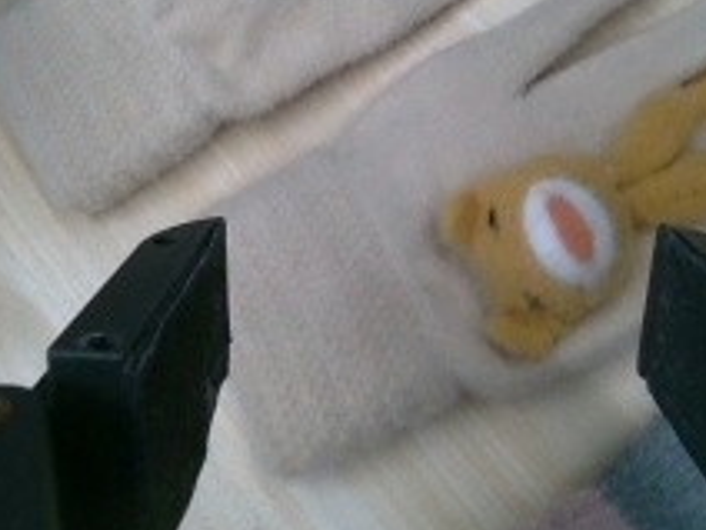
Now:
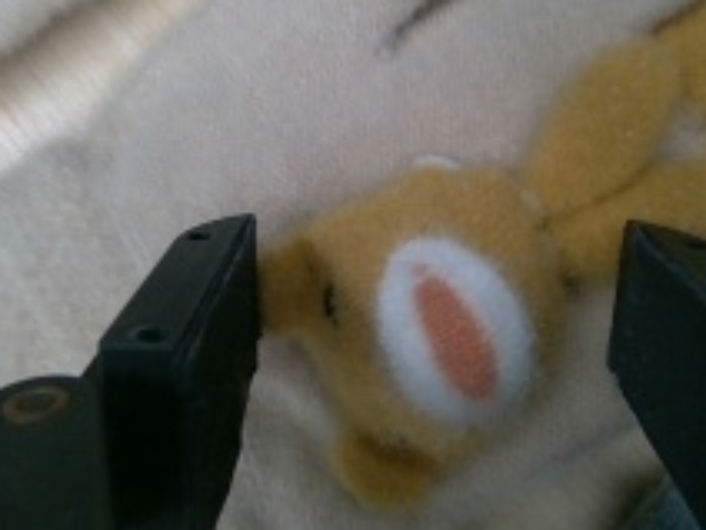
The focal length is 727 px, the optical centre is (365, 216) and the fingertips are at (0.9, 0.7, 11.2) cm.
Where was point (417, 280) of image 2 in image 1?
[546, 197]
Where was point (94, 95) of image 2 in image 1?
[335, 126]
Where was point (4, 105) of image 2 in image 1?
[275, 135]
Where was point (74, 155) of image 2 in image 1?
[329, 153]
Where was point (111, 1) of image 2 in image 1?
[346, 76]
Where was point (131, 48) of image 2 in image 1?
[356, 102]
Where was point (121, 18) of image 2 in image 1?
[350, 87]
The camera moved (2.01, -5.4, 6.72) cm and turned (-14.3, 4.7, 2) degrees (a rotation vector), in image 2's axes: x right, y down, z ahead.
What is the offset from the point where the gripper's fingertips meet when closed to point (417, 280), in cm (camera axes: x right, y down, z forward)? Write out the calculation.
Same point in image 1: (546, 197)
Lens distortion: small
With the camera's turn undone = (546, 197) rotated by (14.3, -4.7, -2) degrees = (485, 7)
Shift in y = 7 − 280 = -273 px
Pixels from centre = 7 − 216 = -209 px
Depth = (focal length × move down − pixels from centre × move ahead) / shift = (727 × (-5.4) − (-209) × 6.72) / (-273) = (-3925.8 − (-1404.48)) / (-273) = -2521.32 / (-273) = 9.2 cm
Right of the camera = (x − centre x) × depth / focal length = (417 − 365) × 9.2 / 727 = 0.7 cm
Down from the camera = (y − centre y) × depth / focal length = (280 − 216) × 9.2 / 727 = 0.8 cm
From the fingertips = (right, down, depth) − fingertips = (0.7, 0.8, 9.2) − (0.9, 0.7, 11.2) = (-0.2, 0.1, -2.0) cm
If I closed now, would that point be between the fingertips? yes
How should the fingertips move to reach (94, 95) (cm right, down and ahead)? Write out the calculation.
Same point in image 1: (335, 126)
Lens distortion: small
With the camera's turn undone = (335, 126) rotated by (14.3, -4.7, -2) degrees = (264, -67)
Shift in x = 264 − 94 = 170 px
Pixels from centre = 264 − 365 = -101 px
Depth = (focal length × move right − pixels from centre × move ahead) / shift = (727 × 2.01 − (-101) × 6.72) / 170 = (1461.27 − (-678.72)) / 170 = 2139.99 / 170 = 12.6 cm
Right of the camera = (x − centre x) × depth / focal length = (94 − 365) × 12.6 / 727 = -4.7 cm
Down from the camera = (y − centre y) × depth / focal length = (95 − 216) × 12.6 / 727 = -2.1 cm
From the fingertips = (right, down, depth) − fingertips = (-4.7, -2.1, 12.6) − (0.9, 0.7, 11.2) = (-5.6, -2.8, 1.4) cm
If I closed now, would that point be between the fingertips? no
